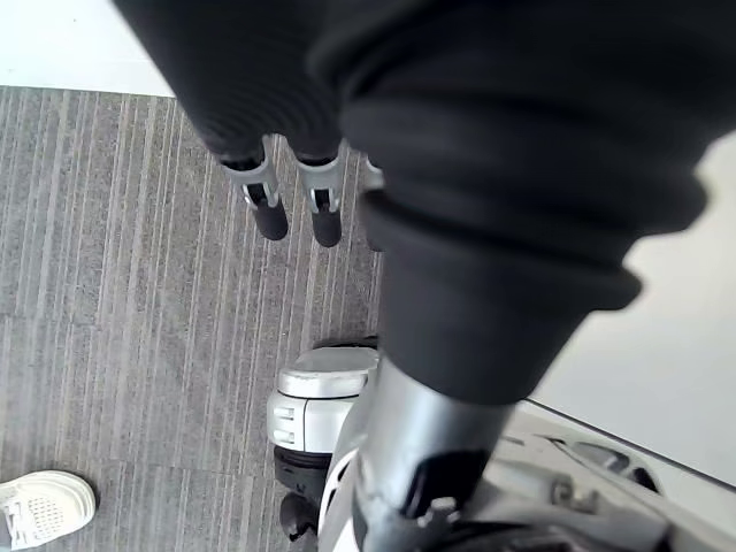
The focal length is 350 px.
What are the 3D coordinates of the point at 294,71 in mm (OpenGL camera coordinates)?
(-17, 43, -70)

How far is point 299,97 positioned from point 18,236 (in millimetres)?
839

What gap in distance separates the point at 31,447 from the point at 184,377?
0.30 meters

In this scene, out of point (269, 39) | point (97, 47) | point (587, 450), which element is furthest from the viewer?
point (97, 47)

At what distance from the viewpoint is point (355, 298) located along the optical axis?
0.65m

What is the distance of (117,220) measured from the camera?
629mm

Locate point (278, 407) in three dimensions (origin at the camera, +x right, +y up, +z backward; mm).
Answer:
(-132, -161, -455)

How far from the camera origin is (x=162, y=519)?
61.9 centimetres

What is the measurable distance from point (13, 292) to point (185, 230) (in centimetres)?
33.0

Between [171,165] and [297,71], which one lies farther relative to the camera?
[171,165]

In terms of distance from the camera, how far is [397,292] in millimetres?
66

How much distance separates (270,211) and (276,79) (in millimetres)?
101

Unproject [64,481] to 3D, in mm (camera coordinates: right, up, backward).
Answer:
(-547, -341, -589)

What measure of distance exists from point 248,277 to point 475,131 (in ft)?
2.10

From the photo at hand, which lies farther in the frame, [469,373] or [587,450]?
[587,450]

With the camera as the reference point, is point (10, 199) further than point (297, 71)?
Yes

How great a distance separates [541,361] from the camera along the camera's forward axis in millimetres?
65

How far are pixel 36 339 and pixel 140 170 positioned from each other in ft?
1.18

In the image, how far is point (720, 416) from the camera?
0.20 m

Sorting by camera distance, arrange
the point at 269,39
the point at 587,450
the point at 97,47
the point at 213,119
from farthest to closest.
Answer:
the point at 97,47 > the point at 587,450 > the point at 213,119 > the point at 269,39

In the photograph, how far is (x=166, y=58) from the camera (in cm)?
7.0

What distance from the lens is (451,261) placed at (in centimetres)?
5.8

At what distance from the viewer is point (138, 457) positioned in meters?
0.62
